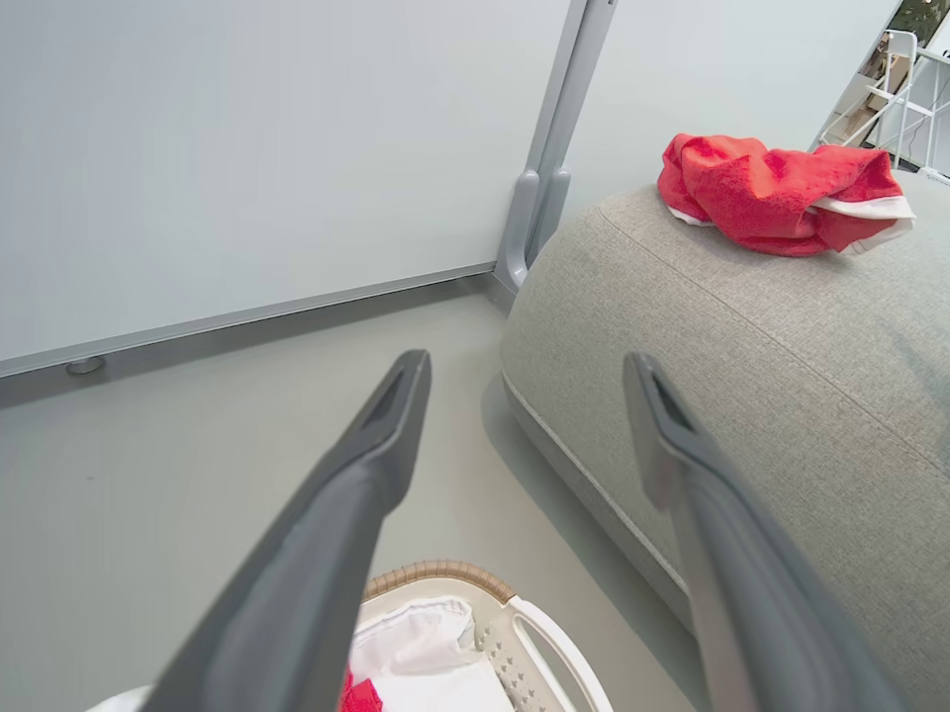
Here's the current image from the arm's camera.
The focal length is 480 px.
- true width of the red cloth at (800, 204): 7.8 centimetres
- distance the grey seat at (913, 397) to the white basket at (505, 614): 30.9 centimetres
- the red cloth at (800, 204) depth estimate: 34.1 centimetres
